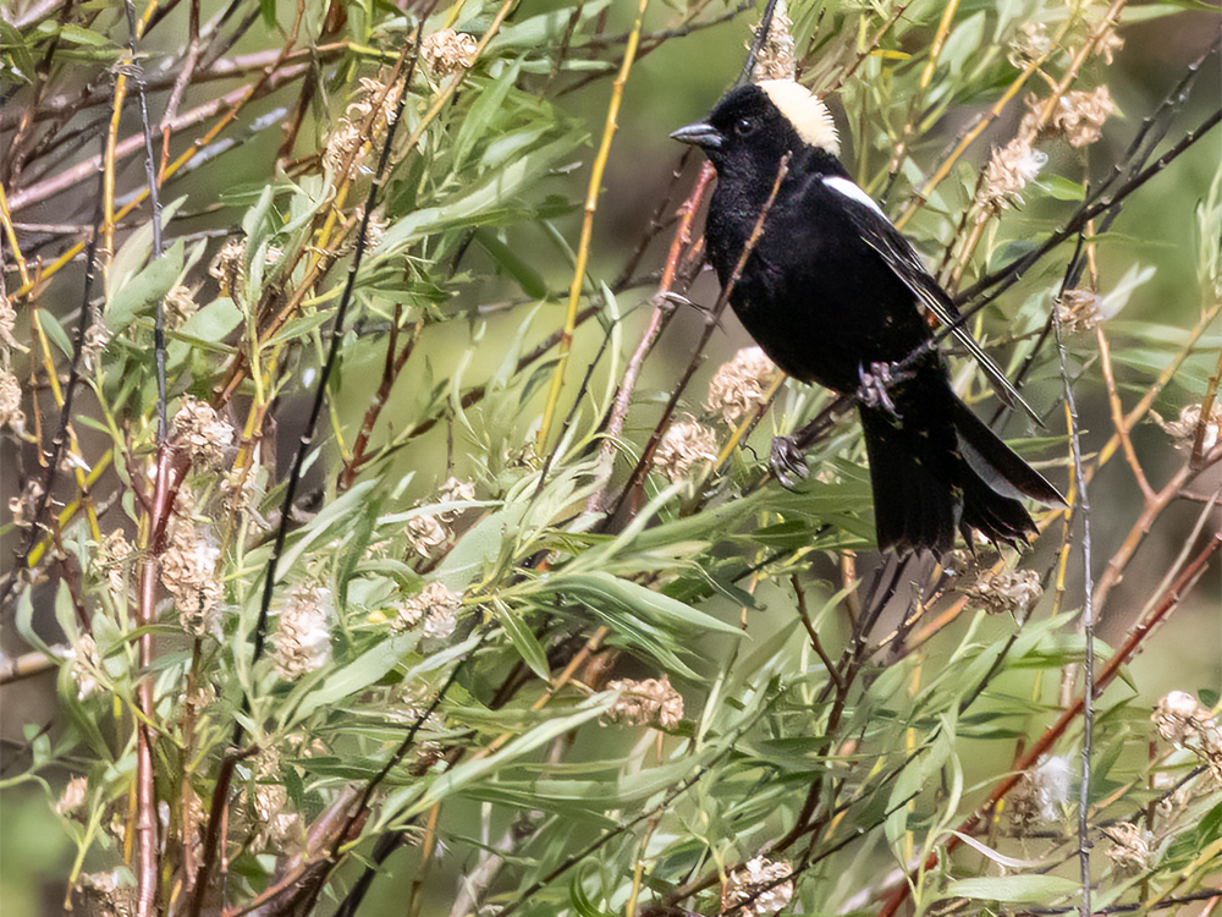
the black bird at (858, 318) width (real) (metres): 0.057
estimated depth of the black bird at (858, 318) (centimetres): 62.2
